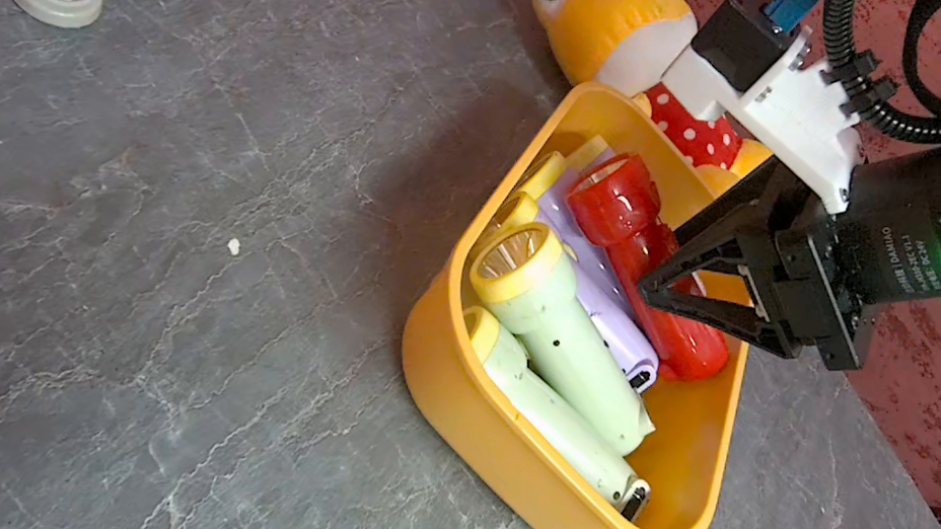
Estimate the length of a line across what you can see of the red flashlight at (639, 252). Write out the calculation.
Real size ≈ 12.4 cm
Endpoints: (597, 167), (703, 379)
Size in the image = sqrt((703 - 597)^2 + (379 - 167)^2) = 237 px
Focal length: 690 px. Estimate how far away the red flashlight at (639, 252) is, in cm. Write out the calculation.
Distance from the camera = focal length * real size / size in the image = 690 * 12.4 / 237 = 36.1 cm
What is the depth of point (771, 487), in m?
0.45
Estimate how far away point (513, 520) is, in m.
0.33
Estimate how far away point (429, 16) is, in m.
0.47
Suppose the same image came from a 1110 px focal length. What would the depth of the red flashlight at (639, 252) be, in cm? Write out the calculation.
Distance from the camera = focal length * real size / size in the image = 1110 * 12.4 / 237 = 58.1 cm
